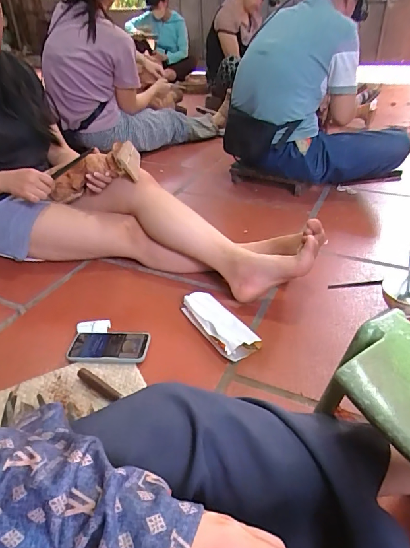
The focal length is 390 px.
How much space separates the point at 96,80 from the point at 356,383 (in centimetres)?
143.8

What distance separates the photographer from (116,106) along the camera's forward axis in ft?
5.055

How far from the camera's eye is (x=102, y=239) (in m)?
0.985

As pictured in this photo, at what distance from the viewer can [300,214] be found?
126.1cm

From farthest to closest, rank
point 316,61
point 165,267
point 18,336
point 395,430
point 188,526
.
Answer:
point 316,61
point 165,267
point 18,336
point 395,430
point 188,526

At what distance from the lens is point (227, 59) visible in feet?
6.129

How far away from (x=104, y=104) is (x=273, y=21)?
69.3cm

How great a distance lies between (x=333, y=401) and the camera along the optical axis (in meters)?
0.475

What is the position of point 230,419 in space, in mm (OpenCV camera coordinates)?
(26, 149, 394)

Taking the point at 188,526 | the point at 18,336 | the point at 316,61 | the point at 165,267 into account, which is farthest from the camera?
the point at 316,61

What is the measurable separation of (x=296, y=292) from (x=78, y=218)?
1.870 feet

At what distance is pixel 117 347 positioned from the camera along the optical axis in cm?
76.3

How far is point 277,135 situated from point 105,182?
579mm

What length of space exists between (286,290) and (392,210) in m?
0.550

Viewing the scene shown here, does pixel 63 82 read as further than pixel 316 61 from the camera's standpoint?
Yes

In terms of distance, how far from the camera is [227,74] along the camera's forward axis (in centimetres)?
193.1

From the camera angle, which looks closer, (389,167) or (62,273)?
(62,273)

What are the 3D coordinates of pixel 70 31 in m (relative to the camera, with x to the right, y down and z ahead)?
(-0.462, -0.830, 1.321)

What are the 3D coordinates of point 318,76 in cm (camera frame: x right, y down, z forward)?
(33.9, -59.1, 115.5)

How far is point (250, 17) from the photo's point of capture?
195.7 centimetres

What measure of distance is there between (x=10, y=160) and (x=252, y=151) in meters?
0.819

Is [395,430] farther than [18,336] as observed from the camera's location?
No

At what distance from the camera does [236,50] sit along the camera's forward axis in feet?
6.972
